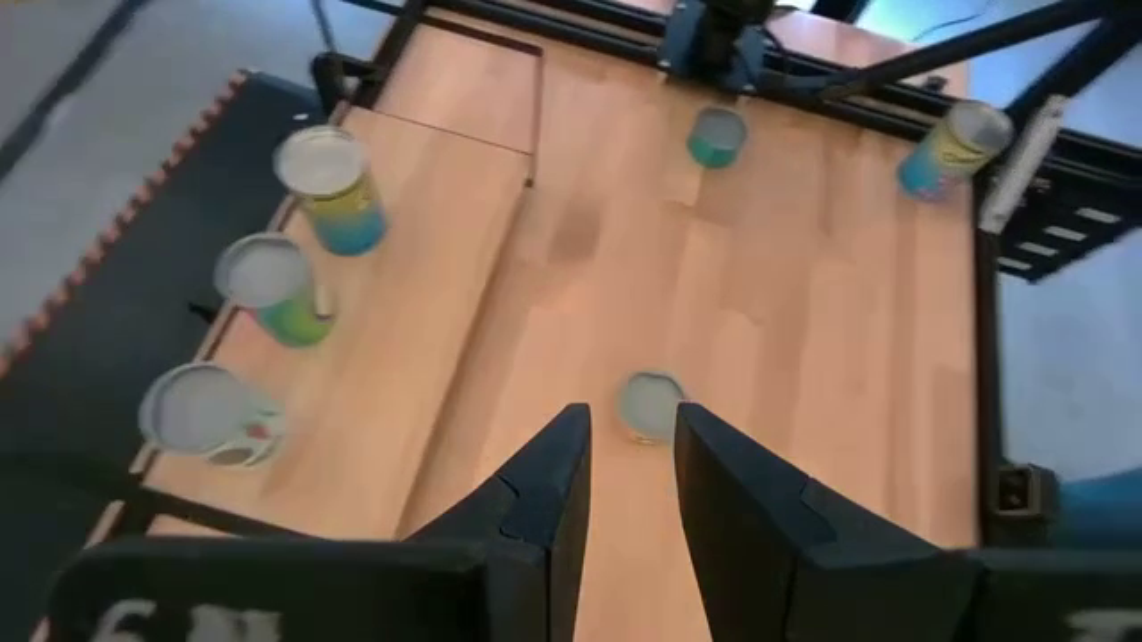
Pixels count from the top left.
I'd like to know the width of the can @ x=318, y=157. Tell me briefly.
Roughly 0.063 m.
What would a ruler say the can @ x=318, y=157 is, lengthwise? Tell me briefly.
Approximately 0.112 m.
